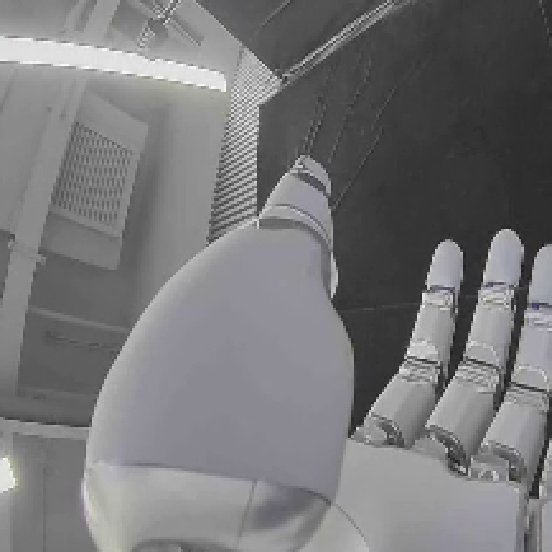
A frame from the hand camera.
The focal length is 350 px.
Input: How much more depth does point 176,26 have than point 382,334?
(A) 3 ft (B) 10 ft (C) 6 ft
Output: C
Input: What's the distance to point 92,222 from the camera position?
(A) 6 ft (B) 3 ft (C) 14 ft
Output: A
Input: camera to point 82,334 distance pls
(A) 11 ft (B) 4 ft (C) 6 ft
Output: C
Input: Does the camera see point 278,39 at a greater distance than point 408,324?
(A) Yes (B) No
Output: A
Input: Is point 179,235 less than 13 ft away from where the picture was taken?
(A) No (B) Yes
Output: B
Input: Say how far point 82,334 is from point 408,324.
(A) 6 ft (B) 1 ft (C) 3 ft (D) 13 ft
Output: A
